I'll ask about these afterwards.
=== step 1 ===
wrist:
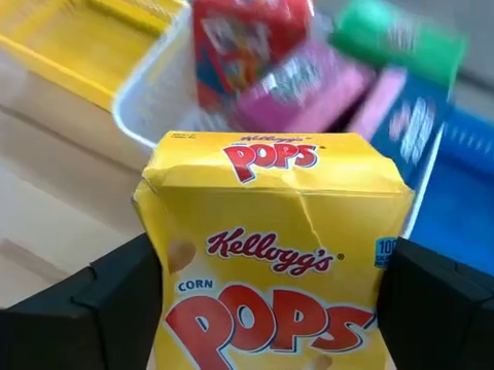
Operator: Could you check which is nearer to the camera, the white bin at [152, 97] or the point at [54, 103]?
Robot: The white bin at [152, 97]
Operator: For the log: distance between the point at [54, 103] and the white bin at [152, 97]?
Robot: 118 mm
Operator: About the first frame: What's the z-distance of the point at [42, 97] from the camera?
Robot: 301 mm
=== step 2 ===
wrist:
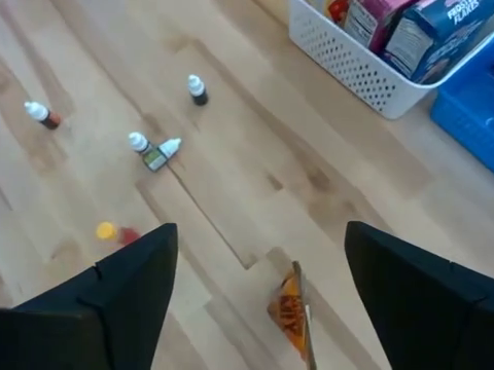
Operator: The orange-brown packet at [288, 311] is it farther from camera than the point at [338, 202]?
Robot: No
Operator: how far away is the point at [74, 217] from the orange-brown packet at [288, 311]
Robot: 260 mm
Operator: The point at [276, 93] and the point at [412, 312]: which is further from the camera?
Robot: The point at [276, 93]
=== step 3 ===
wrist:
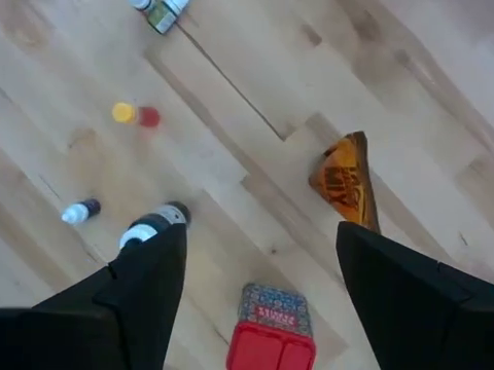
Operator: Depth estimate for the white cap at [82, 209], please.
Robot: 311 mm
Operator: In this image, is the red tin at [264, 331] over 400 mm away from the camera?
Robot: No
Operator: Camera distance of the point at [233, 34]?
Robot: 307 mm
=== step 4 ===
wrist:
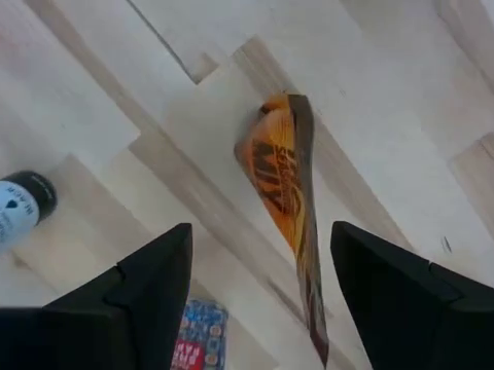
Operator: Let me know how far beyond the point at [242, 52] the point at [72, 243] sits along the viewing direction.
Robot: 44 mm
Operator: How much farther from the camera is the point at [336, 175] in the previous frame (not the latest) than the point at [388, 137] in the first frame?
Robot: 107 mm
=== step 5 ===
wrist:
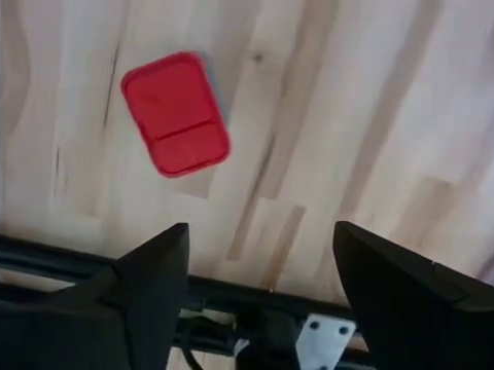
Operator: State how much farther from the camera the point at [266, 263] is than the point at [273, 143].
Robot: 43 mm
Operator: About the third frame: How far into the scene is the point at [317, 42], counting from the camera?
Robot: 301 mm
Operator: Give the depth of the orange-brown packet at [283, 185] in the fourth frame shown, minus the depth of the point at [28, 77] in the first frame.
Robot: -164 mm
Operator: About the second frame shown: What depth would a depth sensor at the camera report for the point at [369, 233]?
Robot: 94 mm
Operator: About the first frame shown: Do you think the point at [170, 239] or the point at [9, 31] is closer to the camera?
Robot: The point at [170, 239]
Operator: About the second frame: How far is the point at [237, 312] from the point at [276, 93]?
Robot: 250 mm
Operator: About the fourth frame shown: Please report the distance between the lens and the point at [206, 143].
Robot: 202 mm
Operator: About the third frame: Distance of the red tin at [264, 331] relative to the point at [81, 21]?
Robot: 330 mm
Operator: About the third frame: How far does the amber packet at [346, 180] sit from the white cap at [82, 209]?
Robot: 238 mm
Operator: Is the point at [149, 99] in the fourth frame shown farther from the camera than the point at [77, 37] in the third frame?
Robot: No
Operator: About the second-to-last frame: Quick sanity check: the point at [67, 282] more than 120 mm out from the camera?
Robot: Yes
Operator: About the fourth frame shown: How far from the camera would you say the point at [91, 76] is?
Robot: 190 mm
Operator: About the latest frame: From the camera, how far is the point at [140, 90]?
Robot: 180 mm
